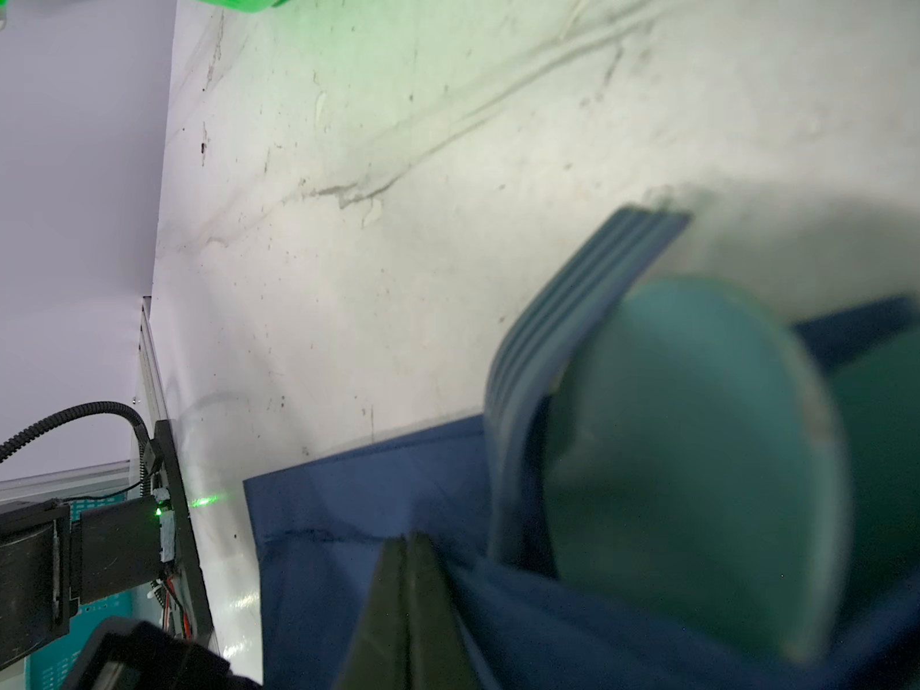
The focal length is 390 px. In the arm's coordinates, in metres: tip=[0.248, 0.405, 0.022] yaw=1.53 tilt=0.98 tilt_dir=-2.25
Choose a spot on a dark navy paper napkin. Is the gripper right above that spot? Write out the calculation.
Dark navy paper napkin: pixel (337, 507)
Where the gripper would land: (421, 546)
Error right in the picture ≈ -0.039 m
Error up in the picture ≈ -0.001 m
Picture right, in the arm's axes = (cos(yaw), sin(yaw)) = (cos(1.53), sin(1.53)) = (0.041, 0.999)
Picture up, in the arm's axes = (-sin(yaw), cos(yaw)) = (-0.999, 0.041)
Move = error right × picture right + error up × picture up = -0.039 × (0.041, 0.999) + (-0.001) × (-0.999, 0.041) = (-0.001, -0.039) m
Target = tip + move = (0.248, 0.405) + (-0.001, -0.039) = (0.247, 0.366) m
Length of the move = √((-0.001)² + (-0.039)²) = 0.039 m
Lined up (within 0.02 m)? 0.039 ≥ 0.02, so no
